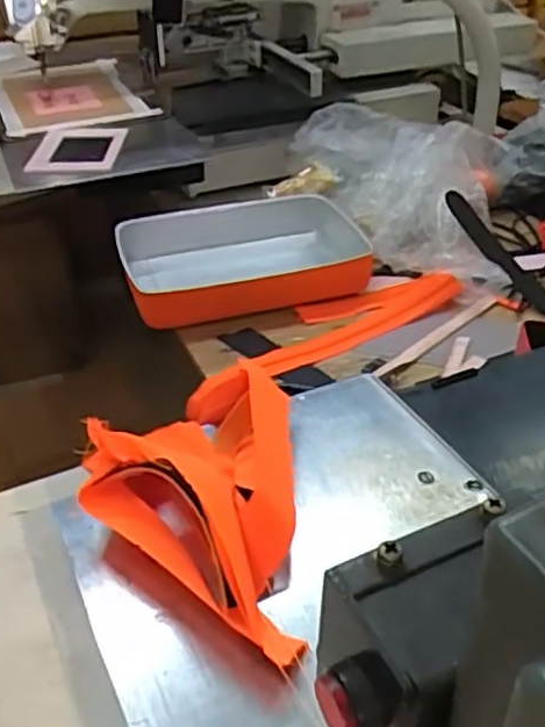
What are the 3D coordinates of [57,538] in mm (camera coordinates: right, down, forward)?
(-122, 99, 418)

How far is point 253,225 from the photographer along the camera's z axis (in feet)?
2.961

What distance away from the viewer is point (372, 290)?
82.9 cm

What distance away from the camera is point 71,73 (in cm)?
120.0

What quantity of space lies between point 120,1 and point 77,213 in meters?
0.529

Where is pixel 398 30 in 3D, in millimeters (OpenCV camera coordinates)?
(218, -577, 1262)

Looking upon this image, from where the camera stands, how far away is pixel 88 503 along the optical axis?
40.8 centimetres

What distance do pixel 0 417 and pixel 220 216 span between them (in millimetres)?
652

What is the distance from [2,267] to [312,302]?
3.346 ft

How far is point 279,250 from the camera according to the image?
0.885 metres

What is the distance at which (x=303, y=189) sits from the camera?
97.2cm

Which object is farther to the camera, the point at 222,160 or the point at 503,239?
the point at 222,160

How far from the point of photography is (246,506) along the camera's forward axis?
0.395 metres

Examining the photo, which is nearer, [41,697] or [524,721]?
[524,721]

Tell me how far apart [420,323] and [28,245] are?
104.5cm

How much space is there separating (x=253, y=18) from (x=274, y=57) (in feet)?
0.317

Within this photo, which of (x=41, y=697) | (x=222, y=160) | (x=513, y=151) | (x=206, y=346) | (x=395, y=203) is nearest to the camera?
(x=41, y=697)

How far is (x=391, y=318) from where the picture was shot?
0.768m

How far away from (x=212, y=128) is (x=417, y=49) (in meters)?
0.385

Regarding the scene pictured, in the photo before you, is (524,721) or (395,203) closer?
(524,721)

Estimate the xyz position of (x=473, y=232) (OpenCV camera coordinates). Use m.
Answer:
(0.233, -0.151, 0.848)

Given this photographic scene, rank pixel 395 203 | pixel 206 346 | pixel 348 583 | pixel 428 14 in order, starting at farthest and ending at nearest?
pixel 428 14 → pixel 395 203 → pixel 206 346 → pixel 348 583

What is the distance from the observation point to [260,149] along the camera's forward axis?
3.554 feet
